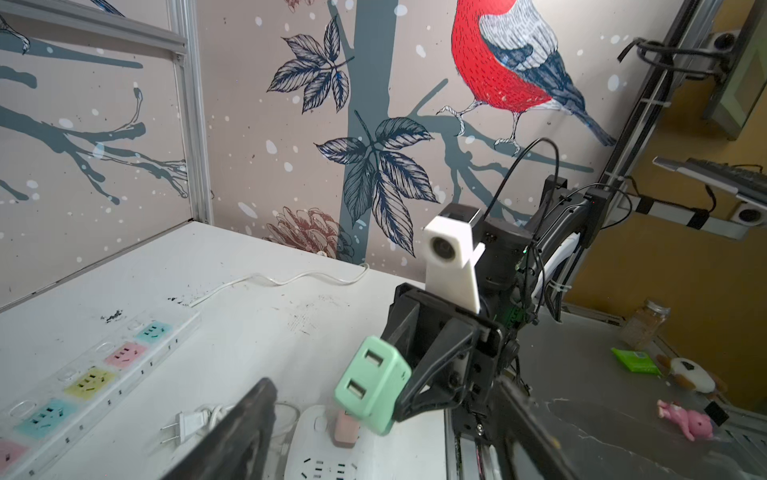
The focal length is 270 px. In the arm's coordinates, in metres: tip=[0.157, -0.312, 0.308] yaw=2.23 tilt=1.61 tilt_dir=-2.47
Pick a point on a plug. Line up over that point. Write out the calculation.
Plug: pixel (372, 384)
Where the gripper would land: below the image
Gap right in the image ≈ 0.003 m
Gap up in the image ≈ 0.040 m
Image right, in the arm's axes = (cos(yaw), sin(yaw)) = (cos(2.23), sin(2.23)) = (-0.612, 0.790)
Image up, in the arm's axes = (-sin(yaw), cos(yaw)) = (-0.790, -0.612)
Move = gap right × image right + gap up × image up = 0.003 × (-0.612, 0.790) + 0.040 × (-0.790, -0.612) = (-0.033, -0.022) m
Target = tip + move = (0.157, -0.312) + (-0.033, -0.022) = (0.124, -0.334) m
Length of the move = √((-0.033)² + (-0.022)²) = 0.040 m
Lined up already (within 0.02 m)? 0.040 ≥ 0.02, so no
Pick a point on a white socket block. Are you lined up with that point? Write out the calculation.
White socket block: pixel (332, 453)
Where the gripper would land: below the image
Gap right in the image ≈ -0.017 m
Gap up in the image ≈ 0.125 m
Image right, in the arm's axes = (cos(yaw), sin(yaw)) = (cos(2.23), sin(2.23)) = (-0.612, 0.790)
Image up, in the arm's axes = (-sin(yaw), cos(yaw)) = (-0.790, -0.612)
Move = gap right × image right + gap up × image up = -0.017 × (-0.612, 0.790) + 0.125 × (-0.790, -0.612) = (-0.088, -0.090) m
Target = tip + move = (0.157, -0.312) + (-0.088, -0.090) = (0.069, -0.402) m
Length of the move = √((-0.088)² + (-0.090)²) = 0.126 m
Lined up (within 0.02 m)? 0.126 ≥ 0.02, so no
